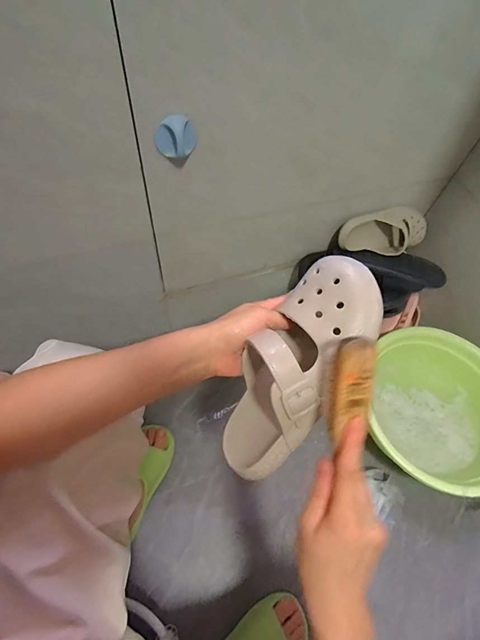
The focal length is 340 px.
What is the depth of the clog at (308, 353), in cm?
34.9
